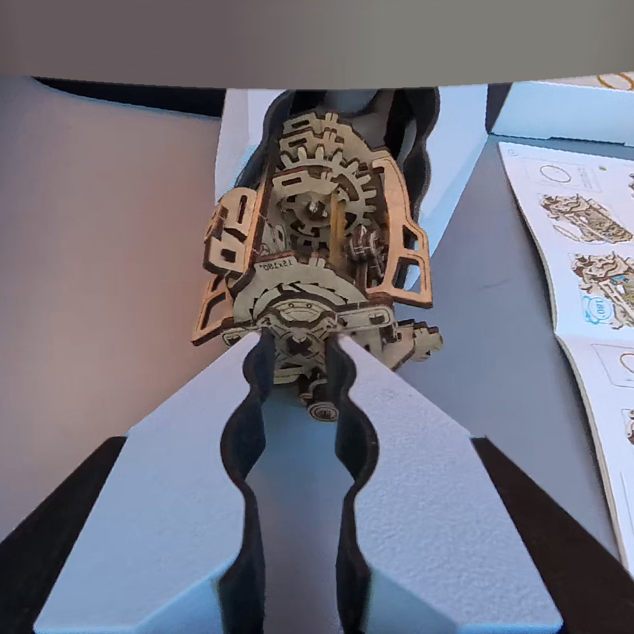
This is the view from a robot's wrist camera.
Q1. What is the distance between the camera and the spot at pixel (462,590)?
A1. Somewhere near 6.4 cm.

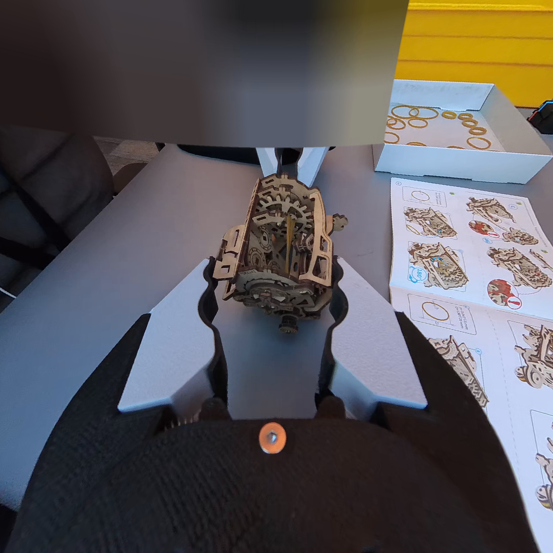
Q2. What is the distance between the camera and the spot at pixel (452,32)?
A2. Somewhere near 30.6 cm.

